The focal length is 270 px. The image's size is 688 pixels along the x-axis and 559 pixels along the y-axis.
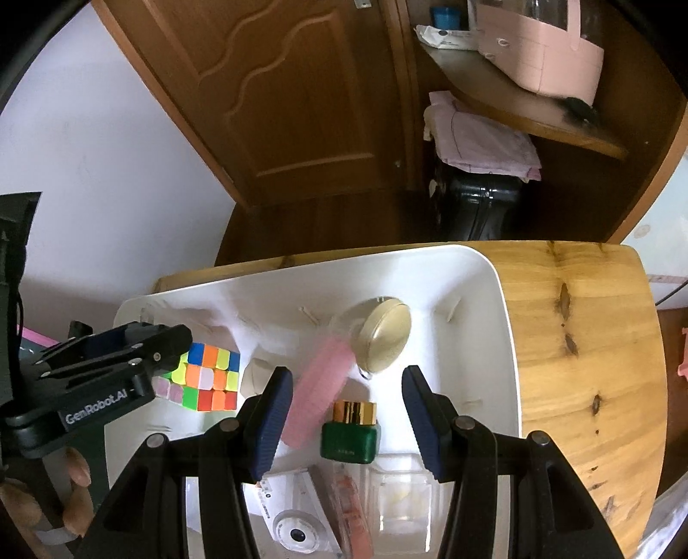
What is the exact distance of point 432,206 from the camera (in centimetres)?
84.8

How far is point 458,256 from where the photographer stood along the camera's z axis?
5.34 inches

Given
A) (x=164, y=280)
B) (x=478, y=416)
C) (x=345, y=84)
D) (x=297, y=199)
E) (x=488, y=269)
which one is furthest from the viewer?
(x=297, y=199)

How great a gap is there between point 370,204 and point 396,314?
3.381ft

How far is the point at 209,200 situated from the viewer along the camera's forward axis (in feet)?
3.294

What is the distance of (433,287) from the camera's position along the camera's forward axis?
6.79 inches

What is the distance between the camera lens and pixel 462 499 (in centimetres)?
4.4

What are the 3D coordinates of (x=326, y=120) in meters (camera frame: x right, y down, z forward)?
(-0.079, -0.666, 0.793)

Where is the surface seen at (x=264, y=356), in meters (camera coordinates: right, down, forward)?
(-0.075, 0.047, 0.228)

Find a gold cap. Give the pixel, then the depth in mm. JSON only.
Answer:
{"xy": [354, 412], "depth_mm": 162}

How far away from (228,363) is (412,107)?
921mm

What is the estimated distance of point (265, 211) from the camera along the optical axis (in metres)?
1.235

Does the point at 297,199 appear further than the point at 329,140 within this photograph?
Yes

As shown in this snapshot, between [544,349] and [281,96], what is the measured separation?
99.4 cm

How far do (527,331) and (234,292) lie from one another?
0.757 ft

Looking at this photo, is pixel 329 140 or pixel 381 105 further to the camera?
pixel 329 140

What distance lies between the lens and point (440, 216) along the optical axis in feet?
2.472

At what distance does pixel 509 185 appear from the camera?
0.531 metres
